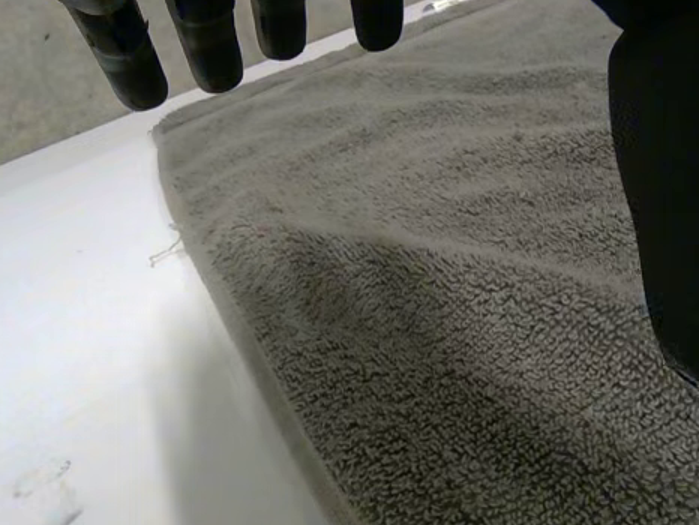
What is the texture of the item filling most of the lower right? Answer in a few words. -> Rough, with small fabric loops
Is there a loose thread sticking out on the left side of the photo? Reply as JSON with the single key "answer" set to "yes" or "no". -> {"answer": "yes"}
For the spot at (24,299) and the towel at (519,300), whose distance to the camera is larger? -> the spot at (24,299)
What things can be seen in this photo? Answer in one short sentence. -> A grey towel on a white surface, black robot fingers, and a grey floor behind.
